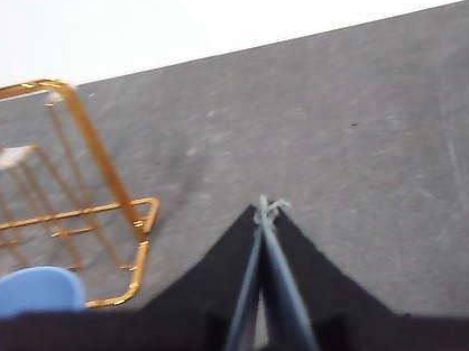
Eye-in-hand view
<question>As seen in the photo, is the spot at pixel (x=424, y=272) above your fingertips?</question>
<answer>no</answer>
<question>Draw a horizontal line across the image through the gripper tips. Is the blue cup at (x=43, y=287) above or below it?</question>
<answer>below</answer>
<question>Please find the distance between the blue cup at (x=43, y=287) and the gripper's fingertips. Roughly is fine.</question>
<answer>approx. 23 cm</answer>
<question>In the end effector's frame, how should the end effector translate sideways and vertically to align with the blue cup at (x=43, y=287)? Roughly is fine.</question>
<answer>left 13 cm and down 13 cm</answer>
